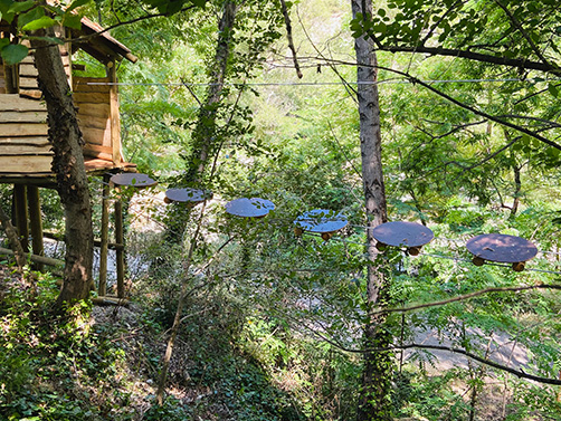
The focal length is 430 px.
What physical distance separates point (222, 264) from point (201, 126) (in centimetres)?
444

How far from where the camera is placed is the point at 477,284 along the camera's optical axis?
6.73 m

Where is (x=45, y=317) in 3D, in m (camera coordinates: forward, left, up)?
(4.84, 2.69, -1.23)

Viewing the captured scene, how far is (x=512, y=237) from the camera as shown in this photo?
15.4 ft

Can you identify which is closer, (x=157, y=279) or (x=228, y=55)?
(x=228, y=55)

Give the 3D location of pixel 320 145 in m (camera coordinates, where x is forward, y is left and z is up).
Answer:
(13.31, -1.20, 1.99)

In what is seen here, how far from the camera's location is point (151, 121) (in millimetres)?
10895

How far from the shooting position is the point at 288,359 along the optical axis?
849 cm

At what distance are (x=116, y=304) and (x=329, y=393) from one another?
155 inches

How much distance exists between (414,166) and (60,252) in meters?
7.33

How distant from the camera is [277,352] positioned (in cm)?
839

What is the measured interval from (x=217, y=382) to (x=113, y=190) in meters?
3.65

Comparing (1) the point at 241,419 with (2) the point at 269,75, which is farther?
(2) the point at 269,75

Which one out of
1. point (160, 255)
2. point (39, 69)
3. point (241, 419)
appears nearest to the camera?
point (39, 69)

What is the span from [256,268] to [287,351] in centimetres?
231

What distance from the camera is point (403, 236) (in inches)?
191

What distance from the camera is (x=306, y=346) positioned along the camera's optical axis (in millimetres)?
8449

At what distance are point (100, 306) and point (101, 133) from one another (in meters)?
2.75

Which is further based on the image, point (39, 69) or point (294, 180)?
point (294, 180)

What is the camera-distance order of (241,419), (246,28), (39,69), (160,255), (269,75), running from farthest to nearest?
(269,75) > (160,255) > (241,419) > (246,28) > (39,69)

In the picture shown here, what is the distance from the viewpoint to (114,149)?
6179mm

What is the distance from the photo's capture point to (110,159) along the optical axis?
6203 mm

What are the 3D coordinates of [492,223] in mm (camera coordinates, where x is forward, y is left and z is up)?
(7897, -3692, -224)
